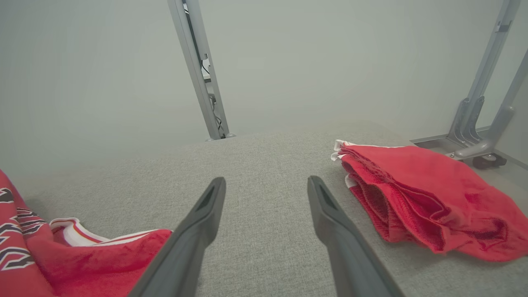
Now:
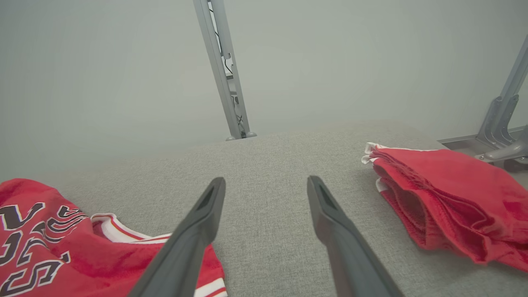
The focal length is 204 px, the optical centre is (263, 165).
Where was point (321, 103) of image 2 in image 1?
[299, 105]
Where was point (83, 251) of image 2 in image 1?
[38, 257]
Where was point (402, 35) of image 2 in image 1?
[374, 39]
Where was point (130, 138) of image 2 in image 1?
[103, 141]
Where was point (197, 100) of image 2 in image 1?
[174, 101]
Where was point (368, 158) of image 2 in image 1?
[337, 155]
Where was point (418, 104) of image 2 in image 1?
[391, 105]
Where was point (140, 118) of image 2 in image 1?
[114, 120]
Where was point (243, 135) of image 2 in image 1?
[223, 137]
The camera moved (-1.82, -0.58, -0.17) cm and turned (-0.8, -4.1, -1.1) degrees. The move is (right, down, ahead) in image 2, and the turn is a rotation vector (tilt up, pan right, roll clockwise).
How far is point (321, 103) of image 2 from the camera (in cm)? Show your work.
Match in image 1: (299, 105)
Lens distortion: small
Corrected for the turn = (299, 105) rotated by (0.8, 4.1, 1.1) degrees = (316, 102)
Parallax in x = 316 - 321 = -5 px, too small to triangulate
Depth by eye ≈ 70.6 cm
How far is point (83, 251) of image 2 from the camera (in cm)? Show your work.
Match in image 1: (38, 257)
Lens distortion: too large to triangulate
Depth by eye ≈ 18.5 cm
